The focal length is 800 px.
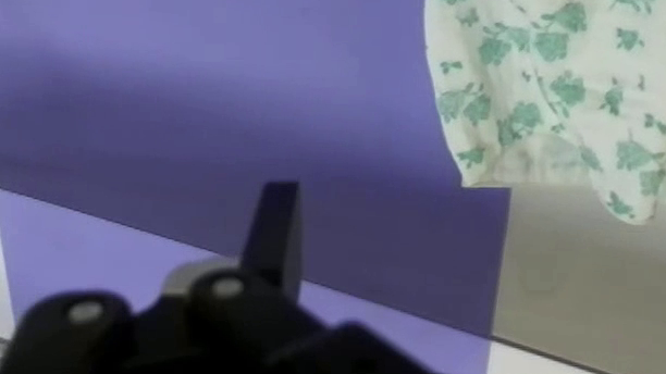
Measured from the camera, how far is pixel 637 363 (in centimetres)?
41.9

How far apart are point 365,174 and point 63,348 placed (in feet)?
0.938

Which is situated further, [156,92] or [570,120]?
[156,92]

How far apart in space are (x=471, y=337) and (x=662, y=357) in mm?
99

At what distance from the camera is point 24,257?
43.0 cm

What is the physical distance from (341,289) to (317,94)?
0.109 meters

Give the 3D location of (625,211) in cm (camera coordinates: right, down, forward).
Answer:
(11.8, 1.0, 31.8)

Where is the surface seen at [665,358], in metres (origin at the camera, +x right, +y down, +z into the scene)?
(0.173, 0.089, 0.415)

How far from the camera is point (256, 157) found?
15.20 inches

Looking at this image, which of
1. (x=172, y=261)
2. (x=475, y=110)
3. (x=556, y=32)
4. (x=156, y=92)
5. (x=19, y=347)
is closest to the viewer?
(x=19, y=347)

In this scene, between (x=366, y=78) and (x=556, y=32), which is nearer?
(x=556, y=32)

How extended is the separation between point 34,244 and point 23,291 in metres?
0.032

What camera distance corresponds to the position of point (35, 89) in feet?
1.259

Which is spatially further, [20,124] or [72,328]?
[20,124]

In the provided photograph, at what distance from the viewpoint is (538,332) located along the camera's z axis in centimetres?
41.6

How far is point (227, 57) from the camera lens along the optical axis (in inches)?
14.30

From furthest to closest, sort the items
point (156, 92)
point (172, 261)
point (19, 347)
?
point (172, 261) > point (156, 92) > point (19, 347)

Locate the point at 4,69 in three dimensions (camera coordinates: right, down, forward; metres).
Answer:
(-0.154, -0.056, 0.381)

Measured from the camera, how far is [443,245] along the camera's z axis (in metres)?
0.397

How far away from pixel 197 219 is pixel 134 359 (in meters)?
0.298

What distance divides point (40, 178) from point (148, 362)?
0.319 m

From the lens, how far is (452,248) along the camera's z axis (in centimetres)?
39.7

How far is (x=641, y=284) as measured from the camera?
39.5 centimetres
